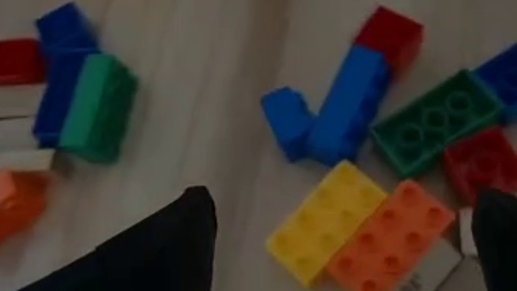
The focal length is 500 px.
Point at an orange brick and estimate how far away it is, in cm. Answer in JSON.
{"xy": [381, 254], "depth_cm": 24.8}
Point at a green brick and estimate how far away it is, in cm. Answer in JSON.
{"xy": [460, 107], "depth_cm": 27.4}
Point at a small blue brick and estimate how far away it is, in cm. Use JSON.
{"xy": [350, 107], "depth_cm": 27.1}
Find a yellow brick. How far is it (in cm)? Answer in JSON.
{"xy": [305, 242], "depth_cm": 25.8}
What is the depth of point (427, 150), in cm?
26.6
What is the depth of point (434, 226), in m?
0.247
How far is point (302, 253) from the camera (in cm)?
25.6
